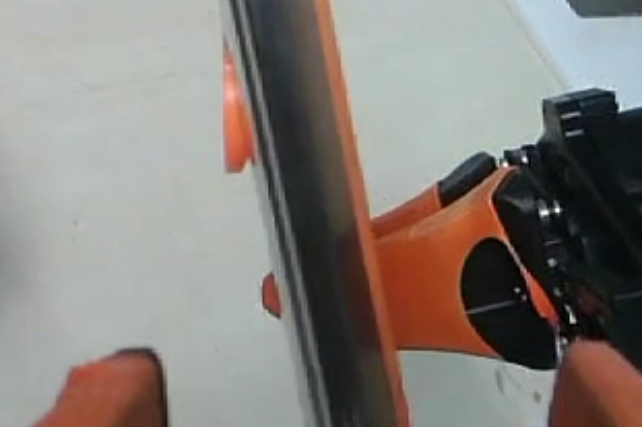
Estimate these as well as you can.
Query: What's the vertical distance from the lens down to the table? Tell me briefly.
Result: The lens's height over the table is 35.4cm.
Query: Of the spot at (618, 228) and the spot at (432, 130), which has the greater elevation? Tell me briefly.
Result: Of the spot at (618, 228) and the spot at (432, 130), the spot at (618, 228) is higher.
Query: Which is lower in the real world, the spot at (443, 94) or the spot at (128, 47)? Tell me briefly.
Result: Of the spot at (443, 94) and the spot at (128, 47), the spot at (128, 47) is lower.
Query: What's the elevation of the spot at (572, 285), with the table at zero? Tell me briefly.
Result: The spot at (572, 285) is 22.3cm above the table.
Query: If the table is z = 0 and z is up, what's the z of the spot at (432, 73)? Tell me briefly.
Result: Relative to the table, the height of the spot at (432, 73) is 3.9cm.
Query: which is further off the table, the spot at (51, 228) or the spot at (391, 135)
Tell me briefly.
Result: The one that's higher is the spot at (391, 135).
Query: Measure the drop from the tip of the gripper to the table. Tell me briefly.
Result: To bring its tips level with the table, the hand must descend 27.1cm.
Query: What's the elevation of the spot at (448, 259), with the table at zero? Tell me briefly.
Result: Relative to the table, the height of the spot at (448, 259) is 19.5cm.
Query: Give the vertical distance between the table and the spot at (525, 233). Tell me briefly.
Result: Relative to the table, the height of the spot at (525, 233) is 21.9cm.
